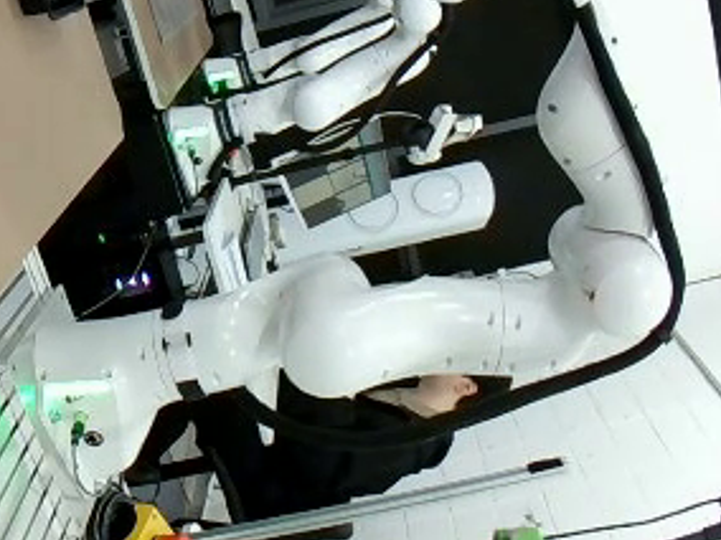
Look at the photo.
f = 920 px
What's the depth to the spot at 498,315 in meters? Digits only.

0.99

Camera-wise, the spot at 704,150 or the spot at 49,520, which is closer?

spot at 49,520

Depth check: is the spot at 694,490 in front of the spot at 140,158 from the camera's point of view? True or false?

False.

